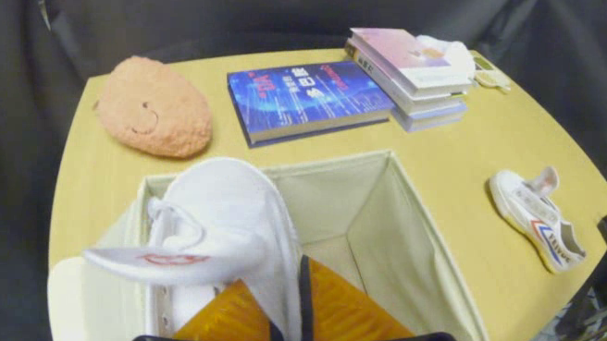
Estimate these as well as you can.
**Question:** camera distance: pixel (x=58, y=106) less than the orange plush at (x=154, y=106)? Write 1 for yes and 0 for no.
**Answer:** 0

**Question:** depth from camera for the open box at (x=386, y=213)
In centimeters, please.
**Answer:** 25.3 cm

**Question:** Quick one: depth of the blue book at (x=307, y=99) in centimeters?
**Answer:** 46.5 cm

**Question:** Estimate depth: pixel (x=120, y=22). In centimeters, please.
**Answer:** 50.8 cm

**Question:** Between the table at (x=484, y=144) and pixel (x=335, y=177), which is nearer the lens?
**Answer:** pixel (x=335, y=177)

